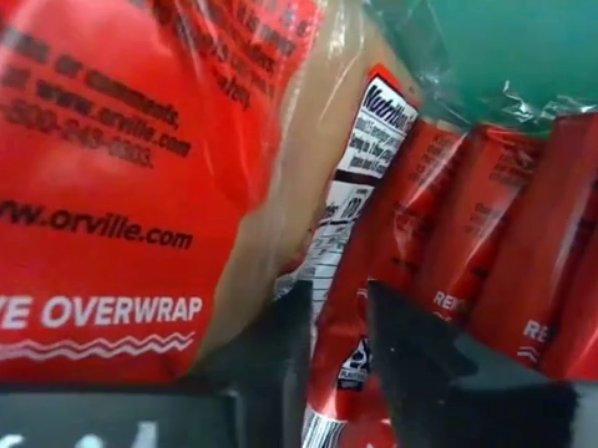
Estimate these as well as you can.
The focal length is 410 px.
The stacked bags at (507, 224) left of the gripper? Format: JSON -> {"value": false}
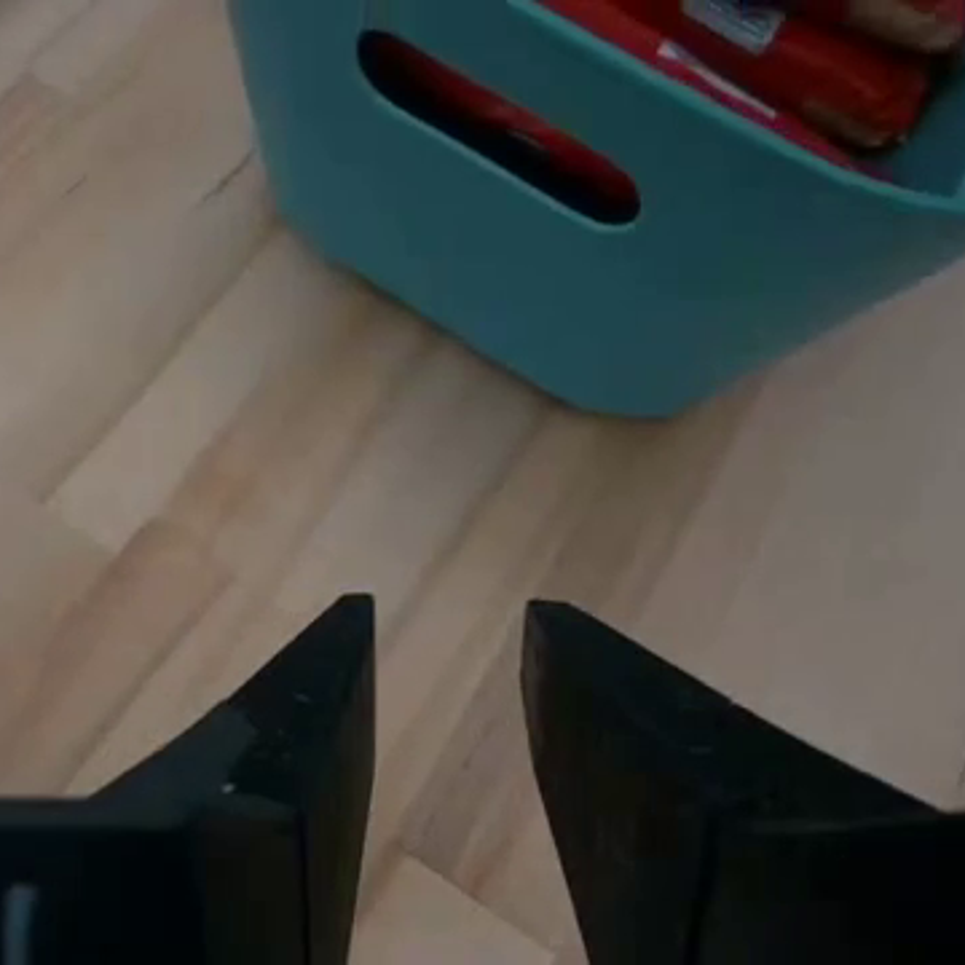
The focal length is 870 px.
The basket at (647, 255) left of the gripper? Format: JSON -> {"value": false}
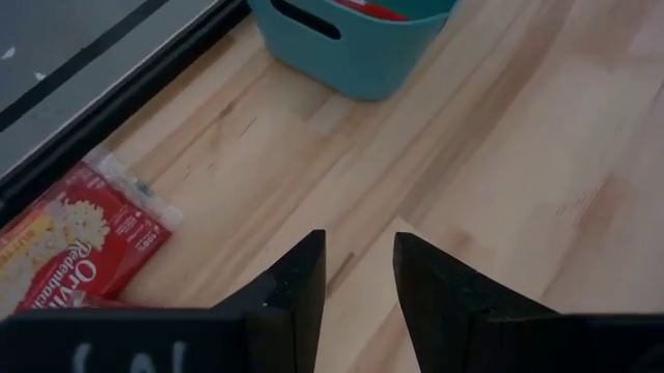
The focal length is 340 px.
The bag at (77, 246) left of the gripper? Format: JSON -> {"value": true}
